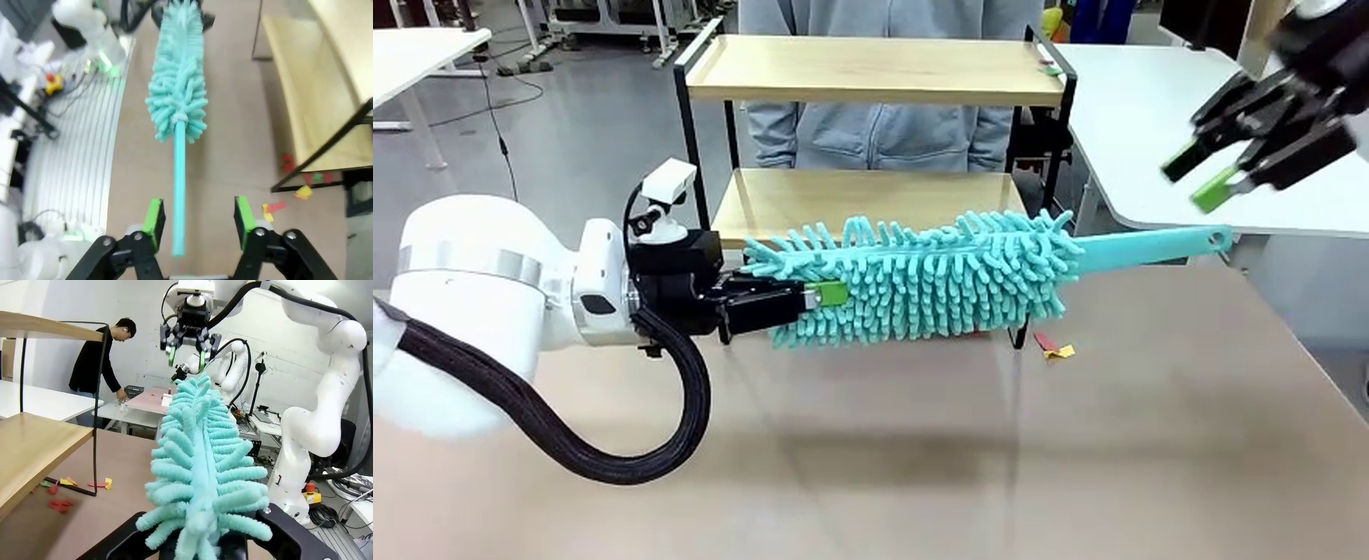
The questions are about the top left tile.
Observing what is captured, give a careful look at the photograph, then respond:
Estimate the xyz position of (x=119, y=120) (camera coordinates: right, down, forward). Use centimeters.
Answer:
(-17.6, -7.4, 59.8)

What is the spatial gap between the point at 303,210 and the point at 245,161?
173 millimetres

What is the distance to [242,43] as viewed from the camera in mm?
595

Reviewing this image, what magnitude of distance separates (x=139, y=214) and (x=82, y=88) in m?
0.627

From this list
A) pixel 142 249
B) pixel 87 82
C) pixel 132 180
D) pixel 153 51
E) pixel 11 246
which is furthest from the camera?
pixel 87 82

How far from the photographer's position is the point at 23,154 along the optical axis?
0.739 meters

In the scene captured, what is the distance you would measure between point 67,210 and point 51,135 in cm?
33.2

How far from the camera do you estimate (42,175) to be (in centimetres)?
70.4

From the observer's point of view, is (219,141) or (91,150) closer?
(219,141)

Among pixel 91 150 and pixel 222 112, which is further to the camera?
pixel 91 150

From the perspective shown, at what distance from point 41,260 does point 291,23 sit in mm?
749

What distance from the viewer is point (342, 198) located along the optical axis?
371 mm

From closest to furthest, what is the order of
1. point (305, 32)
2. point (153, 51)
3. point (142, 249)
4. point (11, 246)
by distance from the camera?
point (142, 249) < point (11, 246) < point (305, 32) < point (153, 51)

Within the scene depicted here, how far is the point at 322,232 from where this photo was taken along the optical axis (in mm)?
358

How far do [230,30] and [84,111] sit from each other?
2.012 ft

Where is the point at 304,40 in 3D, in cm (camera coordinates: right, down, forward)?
(26.5, -22.4, 35.9)

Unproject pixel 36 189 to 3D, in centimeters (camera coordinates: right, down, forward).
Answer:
(-55.3, 16.7, 67.5)

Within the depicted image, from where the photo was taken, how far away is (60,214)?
609 millimetres

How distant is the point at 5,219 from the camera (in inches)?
11.28

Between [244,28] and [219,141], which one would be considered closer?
[219,141]

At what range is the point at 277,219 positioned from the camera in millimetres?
398

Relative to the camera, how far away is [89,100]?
0.782 m

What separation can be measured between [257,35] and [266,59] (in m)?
0.110
